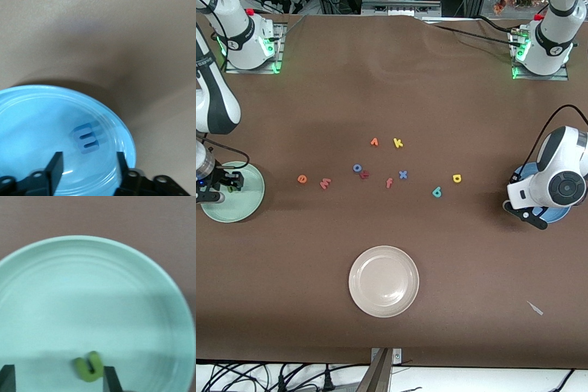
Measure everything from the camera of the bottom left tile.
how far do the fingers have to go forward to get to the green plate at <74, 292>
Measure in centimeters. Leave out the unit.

4.5

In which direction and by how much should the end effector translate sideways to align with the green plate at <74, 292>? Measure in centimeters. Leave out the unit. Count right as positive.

+1.0

